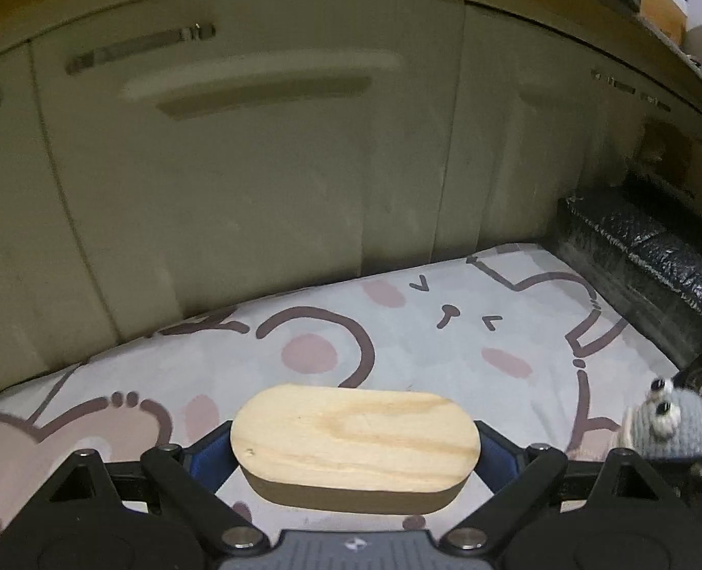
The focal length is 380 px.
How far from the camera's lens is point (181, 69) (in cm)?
22.0

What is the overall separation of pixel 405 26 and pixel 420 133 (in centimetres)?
10.6

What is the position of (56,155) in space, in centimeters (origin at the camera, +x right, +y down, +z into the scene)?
(-21.4, -10.5, 20.7)

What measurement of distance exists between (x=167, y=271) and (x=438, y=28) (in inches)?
12.63

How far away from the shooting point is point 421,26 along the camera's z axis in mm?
269

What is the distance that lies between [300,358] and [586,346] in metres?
0.282

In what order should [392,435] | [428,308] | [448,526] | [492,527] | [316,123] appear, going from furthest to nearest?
[428,308], [316,123], [448,526], [392,435], [492,527]

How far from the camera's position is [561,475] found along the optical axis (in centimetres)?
7.6

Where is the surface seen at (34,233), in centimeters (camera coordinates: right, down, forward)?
(-25.3, -5.2, 22.7)

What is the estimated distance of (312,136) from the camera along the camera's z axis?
11.75 inches

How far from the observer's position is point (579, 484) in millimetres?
75

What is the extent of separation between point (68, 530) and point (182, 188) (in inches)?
10.79

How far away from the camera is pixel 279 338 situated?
0.326 metres

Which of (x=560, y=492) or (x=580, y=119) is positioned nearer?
(x=560, y=492)

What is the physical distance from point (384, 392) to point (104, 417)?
25.3 centimetres

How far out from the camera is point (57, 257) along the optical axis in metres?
0.248

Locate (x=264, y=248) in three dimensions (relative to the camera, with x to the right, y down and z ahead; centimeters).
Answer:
(-7.8, -3.4, 34.1)

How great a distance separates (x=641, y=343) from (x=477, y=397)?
23.8cm

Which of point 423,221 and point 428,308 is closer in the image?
point 428,308

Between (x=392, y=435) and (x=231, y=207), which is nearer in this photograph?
(x=392, y=435)

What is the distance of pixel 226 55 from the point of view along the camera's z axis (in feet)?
0.751

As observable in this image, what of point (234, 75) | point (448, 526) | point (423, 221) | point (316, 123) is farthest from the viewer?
point (423, 221)

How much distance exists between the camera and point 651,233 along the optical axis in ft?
1.241
